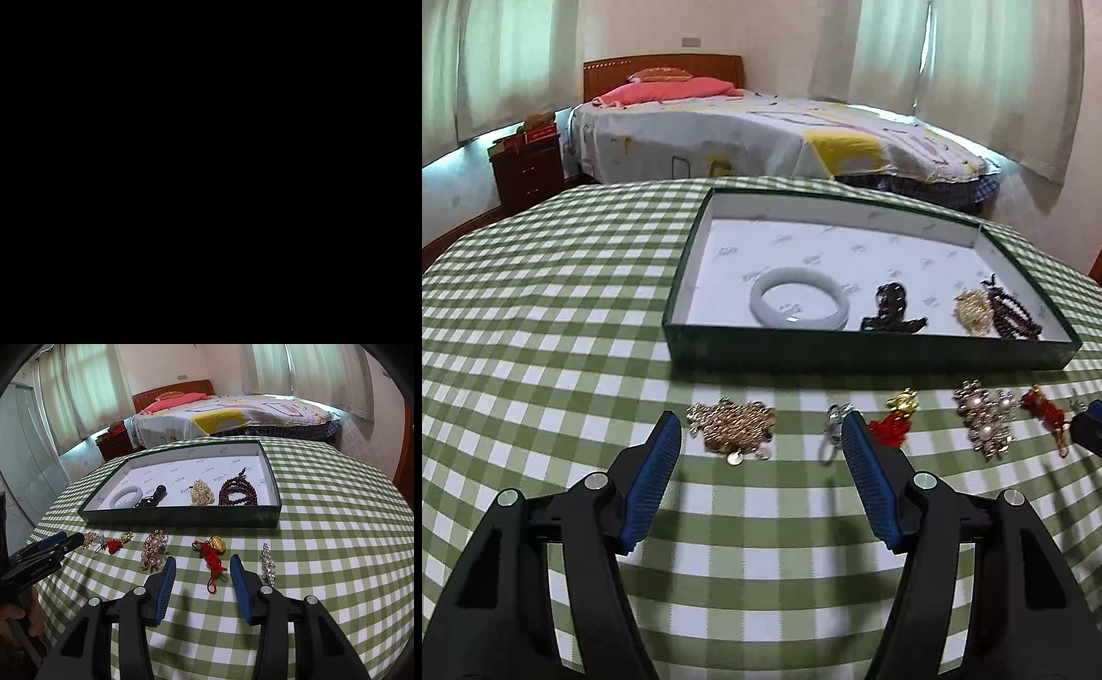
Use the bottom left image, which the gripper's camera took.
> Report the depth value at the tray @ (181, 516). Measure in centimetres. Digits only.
18.5
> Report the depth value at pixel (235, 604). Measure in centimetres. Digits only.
12.5
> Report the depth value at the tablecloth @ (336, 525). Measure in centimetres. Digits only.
15.2
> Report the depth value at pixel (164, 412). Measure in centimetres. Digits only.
134.5
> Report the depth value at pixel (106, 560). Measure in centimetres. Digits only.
18.5
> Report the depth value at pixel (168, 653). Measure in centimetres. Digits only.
10.0
